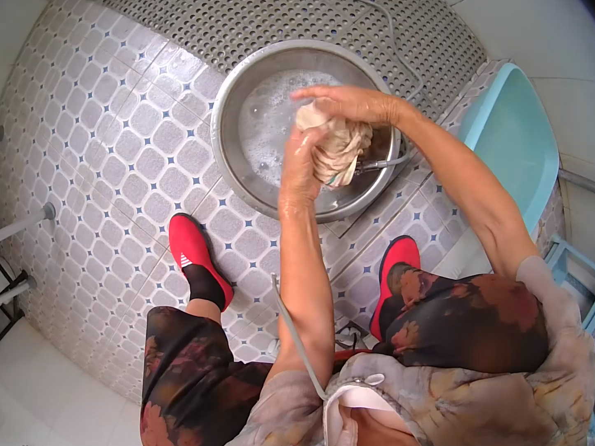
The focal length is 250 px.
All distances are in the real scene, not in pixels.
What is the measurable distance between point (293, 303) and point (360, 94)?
30.0 cm

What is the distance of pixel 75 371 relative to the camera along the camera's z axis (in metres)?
0.655

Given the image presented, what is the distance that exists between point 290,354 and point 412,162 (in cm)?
46.5

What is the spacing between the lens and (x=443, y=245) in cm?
50.6

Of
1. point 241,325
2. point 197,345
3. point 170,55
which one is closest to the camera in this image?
point 197,345

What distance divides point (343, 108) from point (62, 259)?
0.829 m

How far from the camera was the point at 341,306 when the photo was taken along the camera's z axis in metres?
0.526

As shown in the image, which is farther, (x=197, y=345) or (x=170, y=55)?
(x=170, y=55)

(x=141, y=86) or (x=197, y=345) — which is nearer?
(x=197, y=345)

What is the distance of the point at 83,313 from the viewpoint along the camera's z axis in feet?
1.897

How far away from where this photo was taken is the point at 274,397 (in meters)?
0.217

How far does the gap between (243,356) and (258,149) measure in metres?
0.595

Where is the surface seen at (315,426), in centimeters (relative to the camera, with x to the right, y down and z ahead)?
(2.4, 19.8, 18.9)

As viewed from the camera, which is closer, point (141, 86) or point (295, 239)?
point (295, 239)

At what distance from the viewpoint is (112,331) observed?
61.3cm

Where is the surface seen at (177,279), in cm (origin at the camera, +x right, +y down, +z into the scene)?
(-30.6, 14.4, 58.6)

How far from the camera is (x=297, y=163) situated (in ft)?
1.029

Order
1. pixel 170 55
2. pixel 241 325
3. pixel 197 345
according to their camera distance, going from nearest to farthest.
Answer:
pixel 197 345
pixel 170 55
pixel 241 325

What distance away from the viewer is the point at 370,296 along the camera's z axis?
1.709ft

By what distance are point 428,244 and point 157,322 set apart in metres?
0.527

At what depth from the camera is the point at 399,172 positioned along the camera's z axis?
545 mm

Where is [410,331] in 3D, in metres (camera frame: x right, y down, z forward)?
(0.114, 0.104, 0.216)

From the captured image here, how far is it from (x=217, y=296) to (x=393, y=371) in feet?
1.369
